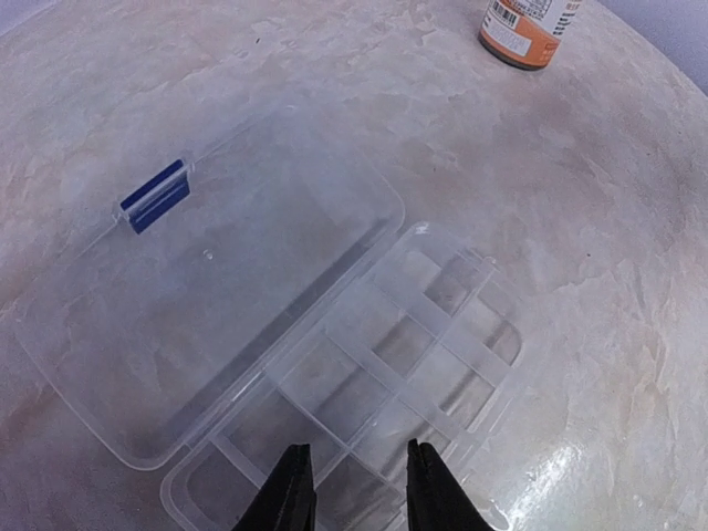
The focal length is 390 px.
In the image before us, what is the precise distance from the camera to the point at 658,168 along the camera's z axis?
202 millimetres

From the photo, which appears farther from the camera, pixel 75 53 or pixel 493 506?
pixel 75 53

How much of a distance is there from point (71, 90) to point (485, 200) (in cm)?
23.6

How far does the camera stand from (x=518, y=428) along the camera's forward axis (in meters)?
0.13

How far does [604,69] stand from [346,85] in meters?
0.23

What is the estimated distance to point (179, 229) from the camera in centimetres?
14.3

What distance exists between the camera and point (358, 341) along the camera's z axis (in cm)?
13.4

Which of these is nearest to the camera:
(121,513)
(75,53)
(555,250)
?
(121,513)

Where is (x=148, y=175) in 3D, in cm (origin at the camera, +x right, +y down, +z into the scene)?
(-9.0, -4.0, 15.2)

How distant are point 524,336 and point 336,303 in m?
0.07

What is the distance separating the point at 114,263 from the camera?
13.4 centimetres

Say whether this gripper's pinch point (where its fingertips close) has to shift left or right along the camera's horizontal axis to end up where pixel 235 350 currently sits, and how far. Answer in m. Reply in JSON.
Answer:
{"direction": "left", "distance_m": 0.042}

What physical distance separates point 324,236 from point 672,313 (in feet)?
0.59

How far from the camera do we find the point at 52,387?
0.362 ft

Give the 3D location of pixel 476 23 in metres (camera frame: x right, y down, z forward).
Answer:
(0.088, -0.176, 0.238)

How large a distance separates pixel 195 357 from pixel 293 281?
4.5 centimetres

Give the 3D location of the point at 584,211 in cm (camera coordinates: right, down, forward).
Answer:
(11.6, -2.7, 17.3)

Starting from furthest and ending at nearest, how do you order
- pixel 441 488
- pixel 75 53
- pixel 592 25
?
1. pixel 592 25
2. pixel 75 53
3. pixel 441 488

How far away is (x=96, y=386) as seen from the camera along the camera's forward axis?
0.11 metres

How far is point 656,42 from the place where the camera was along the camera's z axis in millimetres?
352

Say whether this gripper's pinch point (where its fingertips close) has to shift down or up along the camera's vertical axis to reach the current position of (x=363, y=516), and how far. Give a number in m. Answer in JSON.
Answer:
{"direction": "down", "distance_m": 0.030}

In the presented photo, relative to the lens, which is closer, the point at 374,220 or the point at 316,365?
the point at 316,365

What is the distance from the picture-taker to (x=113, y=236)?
0.14 metres

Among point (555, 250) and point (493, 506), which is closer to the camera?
point (493, 506)

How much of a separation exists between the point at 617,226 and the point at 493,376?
114 mm

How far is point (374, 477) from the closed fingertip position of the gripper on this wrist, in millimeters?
28

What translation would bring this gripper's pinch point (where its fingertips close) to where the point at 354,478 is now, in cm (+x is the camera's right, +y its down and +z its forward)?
(-0.2, 1.8, 2.0)
